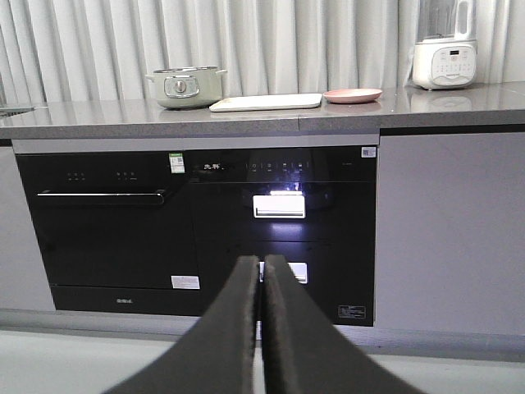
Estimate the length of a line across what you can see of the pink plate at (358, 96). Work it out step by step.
Real span ≈ 18.5 cm
Edge pixels: (323, 96), (380, 96)
Apparent span = 380 - 323 = 57 px
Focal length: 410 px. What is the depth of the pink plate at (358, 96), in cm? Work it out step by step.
Depth = focal length · real span / apparent span = 410 · 18.5 / 57 = 133.1 cm
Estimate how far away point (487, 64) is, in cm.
159.9
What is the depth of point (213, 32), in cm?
175.9
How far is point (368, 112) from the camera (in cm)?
117.5
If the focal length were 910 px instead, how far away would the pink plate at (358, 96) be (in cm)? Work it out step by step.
Depth = focal length · real span / apparent span = 910 · 18.5 / 57 = 295.4 cm
